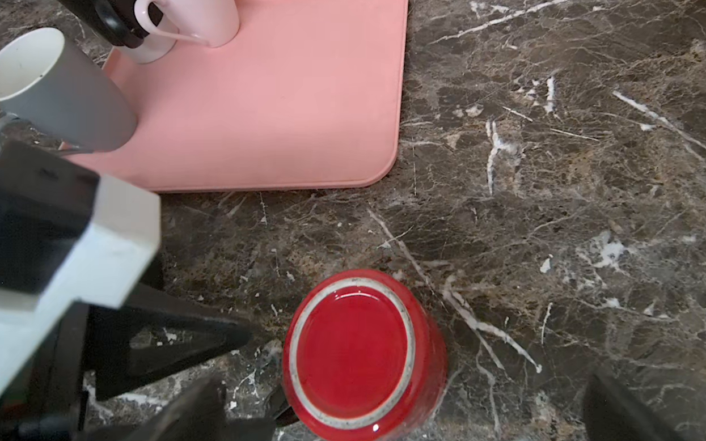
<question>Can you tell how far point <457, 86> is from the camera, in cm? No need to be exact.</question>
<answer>Depth: 35 centimetres.</answer>
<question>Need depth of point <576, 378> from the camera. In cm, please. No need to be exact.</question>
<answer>That's 24 centimetres.</answer>
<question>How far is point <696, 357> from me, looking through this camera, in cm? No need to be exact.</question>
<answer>It's 23 centimetres away.</answer>
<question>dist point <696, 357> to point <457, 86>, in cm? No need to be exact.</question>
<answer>Estimated: 27 centimetres.</answer>
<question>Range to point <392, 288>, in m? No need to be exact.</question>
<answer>It's 0.21 metres away.</answer>
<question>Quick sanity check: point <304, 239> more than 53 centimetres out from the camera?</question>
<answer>no</answer>
